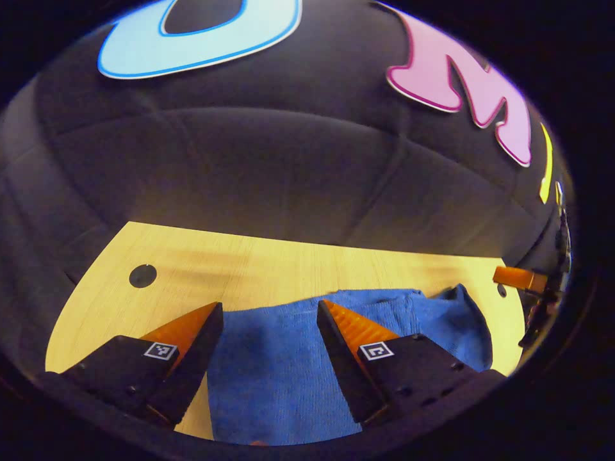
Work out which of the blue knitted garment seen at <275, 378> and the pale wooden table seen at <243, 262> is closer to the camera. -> The blue knitted garment, I think.
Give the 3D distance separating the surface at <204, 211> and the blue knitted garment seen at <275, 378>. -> The distance is about 32.4 centimetres.
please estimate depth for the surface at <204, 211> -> It's roughly 31.5 centimetres from the lens.
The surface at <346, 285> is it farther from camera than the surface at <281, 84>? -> yep
